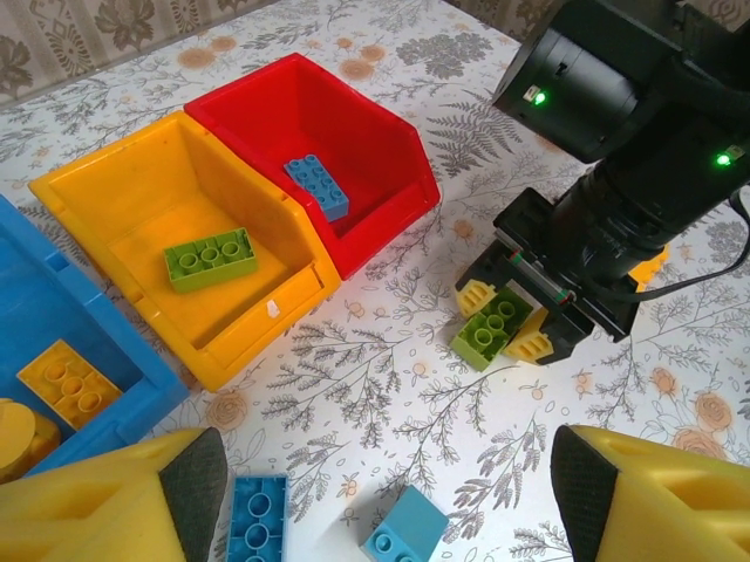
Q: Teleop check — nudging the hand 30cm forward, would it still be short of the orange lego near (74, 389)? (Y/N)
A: N
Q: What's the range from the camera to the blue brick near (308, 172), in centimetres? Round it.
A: 41cm
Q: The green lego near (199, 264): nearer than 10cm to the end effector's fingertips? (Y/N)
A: N
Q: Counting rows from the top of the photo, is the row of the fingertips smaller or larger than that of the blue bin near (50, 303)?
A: larger
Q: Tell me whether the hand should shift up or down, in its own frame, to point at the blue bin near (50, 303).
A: down
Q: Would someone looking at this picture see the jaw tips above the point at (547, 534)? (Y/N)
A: Y
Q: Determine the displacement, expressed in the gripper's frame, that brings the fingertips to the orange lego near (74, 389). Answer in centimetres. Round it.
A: left by 20cm / down by 12cm / forward by 16cm
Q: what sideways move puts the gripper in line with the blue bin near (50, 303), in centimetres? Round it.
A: left by 25cm
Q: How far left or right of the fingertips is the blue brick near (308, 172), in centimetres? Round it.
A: left by 7cm
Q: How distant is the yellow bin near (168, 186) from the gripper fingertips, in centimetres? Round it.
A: 35cm
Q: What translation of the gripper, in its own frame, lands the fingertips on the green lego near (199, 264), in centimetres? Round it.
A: left by 14cm / down by 7cm / forward by 25cm
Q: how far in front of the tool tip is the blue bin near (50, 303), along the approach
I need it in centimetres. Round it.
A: 22cm
